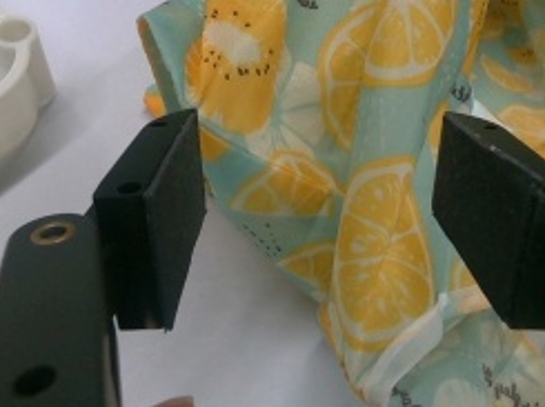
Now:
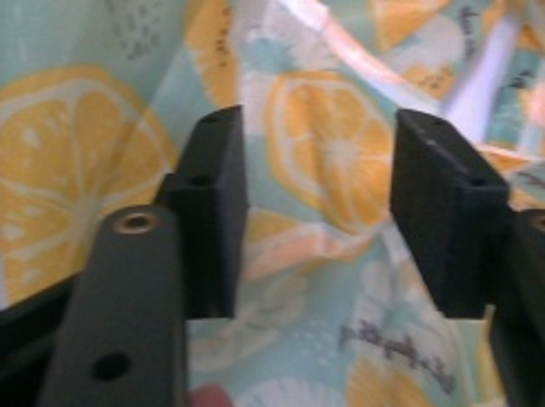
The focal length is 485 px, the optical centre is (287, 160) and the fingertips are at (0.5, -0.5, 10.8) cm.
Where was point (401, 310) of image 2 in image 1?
[509, 361]
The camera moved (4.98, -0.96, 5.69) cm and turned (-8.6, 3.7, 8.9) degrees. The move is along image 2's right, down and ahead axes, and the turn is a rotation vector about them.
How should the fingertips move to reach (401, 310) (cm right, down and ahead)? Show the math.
Same point in image 1: (509, 361)
Lens distortion: small
Without the rotation = (509, 361) rotated by (8.6, -3.7, -8.9) degrees = (484, 245)
Disparity in x = 484 - 401 = 83 px
Pixels from centre = 484 - 287 = 197 px
Depth = (focal length × move right - pixels from centre × move ahead) / disparity = (485 × 4.98 - 197 × 5.69) / 83 = (2415.3 - 1120.93) / 83 = 1294.37 / 83 = 15.6 cm
Right of the camera = (x - centre x) × depth / focal length = (401 - 287) × 15.6 / 485 = 3.7 cm
Down from the camera = (y - centre y) × depth / focal length = (310 - 160) × 15.6 / 485 = 4.8 cm
Offset = (right, down, depth) - fingertips = (3.7, 4.8, 15.6) - (0.5, -0.5, 10.8) = (3.2, 5.3, 4.8) cm
Would closing now pinch that exact spot? no
